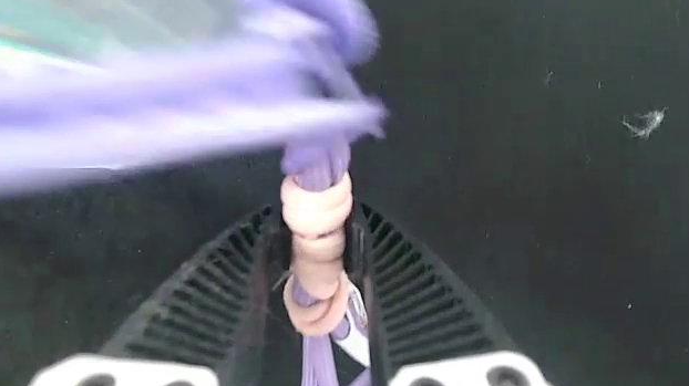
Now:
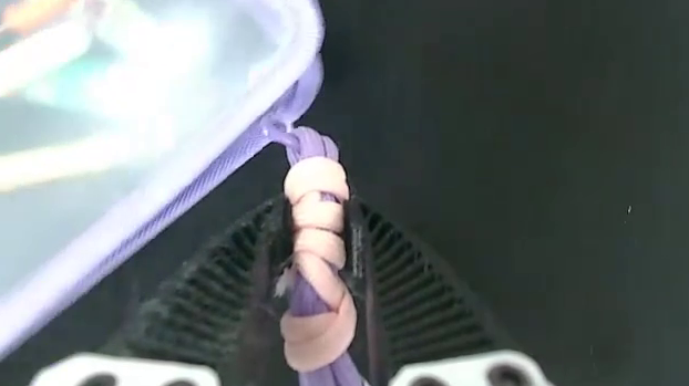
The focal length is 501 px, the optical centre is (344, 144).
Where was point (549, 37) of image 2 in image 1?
out of view
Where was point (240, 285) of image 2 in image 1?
on the gripper
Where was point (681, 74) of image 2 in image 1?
out of view
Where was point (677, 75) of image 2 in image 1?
out of view
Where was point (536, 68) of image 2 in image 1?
out of view
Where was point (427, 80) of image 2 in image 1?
out of view
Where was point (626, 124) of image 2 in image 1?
out of view
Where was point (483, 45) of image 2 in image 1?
out of view
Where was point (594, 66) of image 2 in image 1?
out of view
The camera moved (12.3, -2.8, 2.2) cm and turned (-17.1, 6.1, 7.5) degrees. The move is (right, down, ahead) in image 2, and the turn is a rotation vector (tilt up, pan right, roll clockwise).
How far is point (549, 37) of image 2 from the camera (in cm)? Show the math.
Match in image 1: out of view, so can't triangulate
Depth ≈ 26.0 cm
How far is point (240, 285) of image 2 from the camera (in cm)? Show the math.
Match in image 1: it moves with the camera, so can't triangulate
Depth ≈ 10.1 cm
